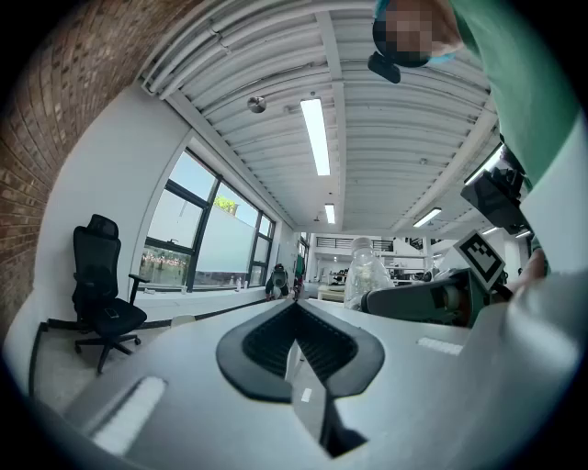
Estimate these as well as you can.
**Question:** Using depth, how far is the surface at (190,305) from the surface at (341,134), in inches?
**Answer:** 121.9 in

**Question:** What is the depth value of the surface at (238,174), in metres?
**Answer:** 2.468 m

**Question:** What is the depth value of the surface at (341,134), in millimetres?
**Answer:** 1471 mm

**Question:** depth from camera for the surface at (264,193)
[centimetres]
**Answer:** 323.7 cm

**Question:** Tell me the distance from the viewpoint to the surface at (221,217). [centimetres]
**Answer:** 255.7 cm

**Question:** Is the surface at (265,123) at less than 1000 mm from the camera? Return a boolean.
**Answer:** false

